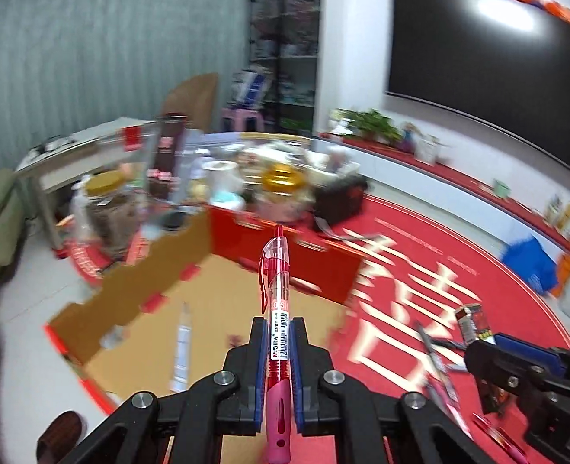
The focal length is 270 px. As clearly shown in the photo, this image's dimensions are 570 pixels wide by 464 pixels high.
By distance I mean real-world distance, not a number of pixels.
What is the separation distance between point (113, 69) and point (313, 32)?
1635 mm

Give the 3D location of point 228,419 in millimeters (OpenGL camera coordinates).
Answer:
(-16, -53, -61)

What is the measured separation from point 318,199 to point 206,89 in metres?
1.509

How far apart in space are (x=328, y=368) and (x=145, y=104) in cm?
241.6

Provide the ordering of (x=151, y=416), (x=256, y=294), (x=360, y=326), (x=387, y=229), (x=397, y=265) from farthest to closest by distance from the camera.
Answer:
(x=387, y=229), (x=397, y=265), (x=256, y=294), (x=360, y=326), (x=151, y=416)

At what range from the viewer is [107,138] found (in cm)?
51.5

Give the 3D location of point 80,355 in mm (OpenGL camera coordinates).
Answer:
(-244, -139, -220)

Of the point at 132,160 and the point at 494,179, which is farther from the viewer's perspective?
the point at 494,179

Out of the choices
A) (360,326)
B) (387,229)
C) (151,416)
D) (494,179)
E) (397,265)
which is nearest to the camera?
(151,416)

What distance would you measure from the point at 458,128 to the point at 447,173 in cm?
37.7

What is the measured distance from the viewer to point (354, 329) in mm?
322

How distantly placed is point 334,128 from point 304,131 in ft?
0.909

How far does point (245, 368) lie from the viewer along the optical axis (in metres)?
0.083

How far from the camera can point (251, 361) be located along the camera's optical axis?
0.087 meters

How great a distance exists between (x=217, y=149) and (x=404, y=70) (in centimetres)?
172.5

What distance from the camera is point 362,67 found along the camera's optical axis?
185.9cm

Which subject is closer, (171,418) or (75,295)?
(171,418)

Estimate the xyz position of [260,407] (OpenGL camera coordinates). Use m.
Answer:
(-0.007, -0.052, -0.067)

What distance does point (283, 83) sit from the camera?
7.342 feet

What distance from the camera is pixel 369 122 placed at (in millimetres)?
1883

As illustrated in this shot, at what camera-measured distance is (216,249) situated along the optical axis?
1.402ft

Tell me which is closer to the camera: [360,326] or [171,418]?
[171,418]

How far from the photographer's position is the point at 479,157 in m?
1.484
